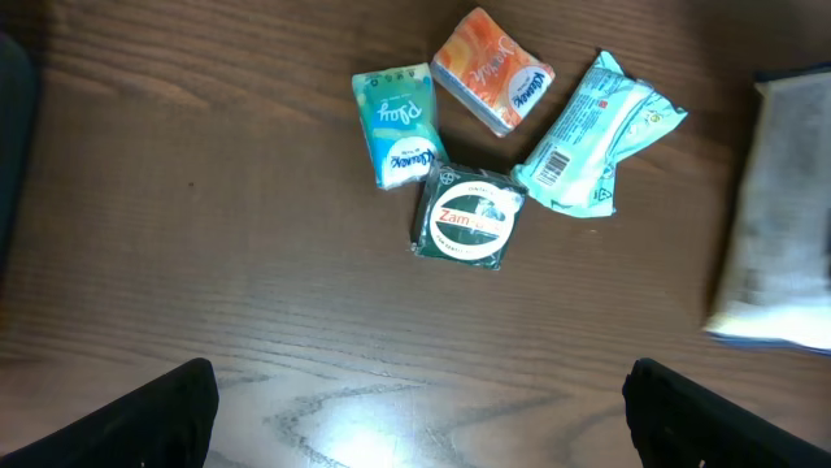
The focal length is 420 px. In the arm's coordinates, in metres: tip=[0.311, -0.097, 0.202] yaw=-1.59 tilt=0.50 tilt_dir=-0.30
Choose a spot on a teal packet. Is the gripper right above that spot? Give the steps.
Teal packet: pixel (618, 116)
Where the gripper would land: (372, 287)
Offset right in the picture ≈ 0.165 m
Offset up in the picture ≈ 0.121 m
Picture right, in the arm's axes = (cos(yaw), sin(yaw)) = (cos(-1.59), sin(-1.59)) = (-0.019, -1.000)
Picture up, in the arm's axes = (-sin(yaw), cos(yaw)) = (1.000, -0.019)
Move = offset right · picture right + offset up · picture up = 0.165 · (-0.019, -1.000) + 0.121 · (1.000, -0.019) = (0.118, -0.167) m
New position = tip + move = (0.311, -0.097) + (0.118, -0.167) = (0.429, -0.264) m
Distance to move = √(0.118² + (-0.167)²) = 0.204 m
Lined up (within 0.02 m)? 0.204 ≥ 0.02, so no
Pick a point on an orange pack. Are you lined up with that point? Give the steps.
Orange pack: pixel (495, 77)
Where the gripper would land: (372, 287)
Offset right in the picture ≈ 0.077 m
Offset up in the picture ≈ 0.145 m
Picture right, in the arm's axes = (cos(yaw), sin(yaw)) = (cos(-1.59), sin(-1.59)) = (-0.019, -1.000)
Picture up, in the arm's axes = (-sin(yaw), cos(yaw)) = (1.000, -0.019)
Move = offset right · picture right + offset up · picture up = 0.077 · (-0.019, -1.000) + 0.145 · (1.000, -0.019) = (0.144, -0.080) m
New position = tip + move = (0.311, -0.097) + (0.144, -0.080) = (0.455, -0.177) m
Distance to move = √(0.144² + (-0.080)²) = 0.165 m
Lined up (within 0.02 m)? 0.165 ≥ 0.02, so no
